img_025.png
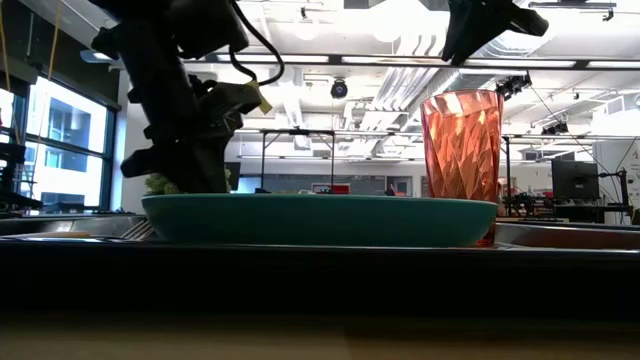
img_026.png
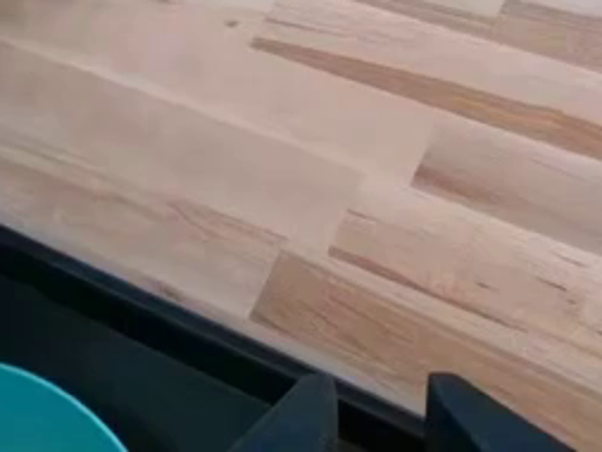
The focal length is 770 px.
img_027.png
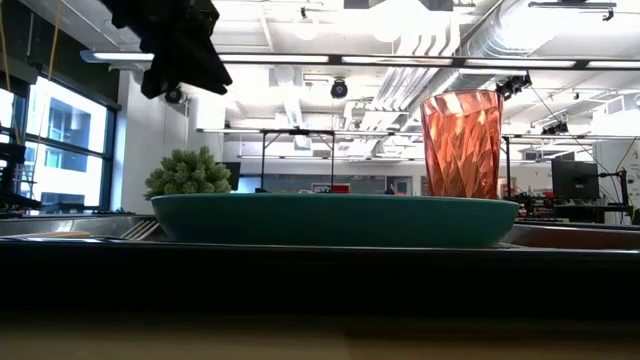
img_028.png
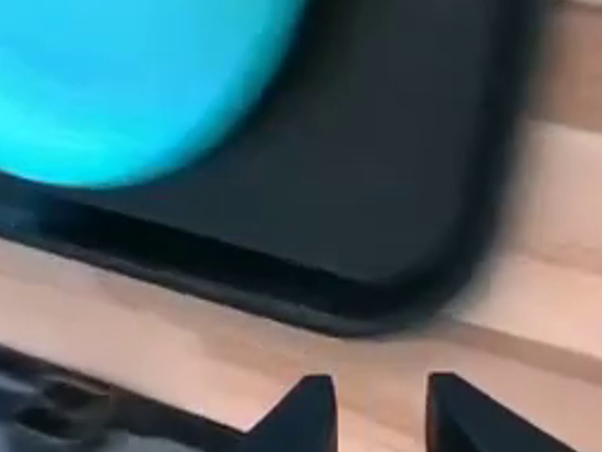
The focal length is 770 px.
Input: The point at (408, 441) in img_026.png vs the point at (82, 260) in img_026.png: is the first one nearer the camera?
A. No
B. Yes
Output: B
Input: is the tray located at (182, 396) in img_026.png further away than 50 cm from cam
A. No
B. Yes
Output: A
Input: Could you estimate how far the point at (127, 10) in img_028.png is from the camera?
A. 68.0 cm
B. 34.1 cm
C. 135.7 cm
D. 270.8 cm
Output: B
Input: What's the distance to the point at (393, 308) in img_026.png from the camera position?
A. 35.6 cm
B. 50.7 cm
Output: A
